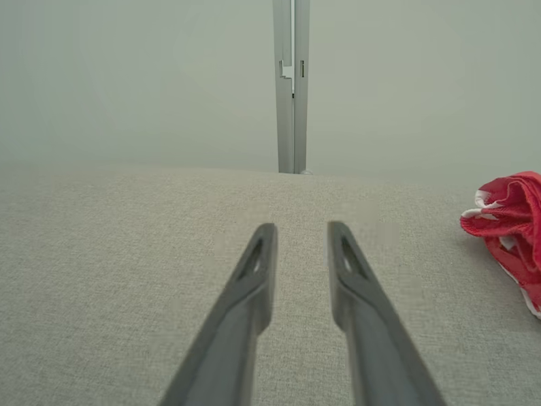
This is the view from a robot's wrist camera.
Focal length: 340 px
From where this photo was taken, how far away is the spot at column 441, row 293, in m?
approximately 0.277 m

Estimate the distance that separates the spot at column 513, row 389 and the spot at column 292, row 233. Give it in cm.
approximately 22.3 cm

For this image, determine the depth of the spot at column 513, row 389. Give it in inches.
approximately 8.1 in

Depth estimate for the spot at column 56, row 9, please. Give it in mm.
approximately 803 mm

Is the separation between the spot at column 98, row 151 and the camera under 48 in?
yes

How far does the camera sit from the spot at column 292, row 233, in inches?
approximately 14.1 in

